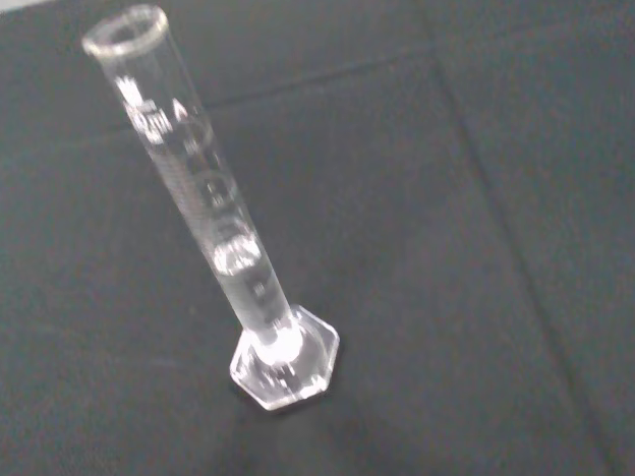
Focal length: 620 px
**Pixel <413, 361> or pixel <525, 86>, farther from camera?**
Pixel <525, 86> is farther.

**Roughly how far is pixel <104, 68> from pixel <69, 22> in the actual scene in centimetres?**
I get 60.3 centimeters.

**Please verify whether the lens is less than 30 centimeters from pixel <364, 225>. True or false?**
False.

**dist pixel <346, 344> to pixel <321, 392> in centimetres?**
Best guess: 3.1 centimeters.

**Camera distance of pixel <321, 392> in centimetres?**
Roughly 32.7 centimeters from the viewpoint.

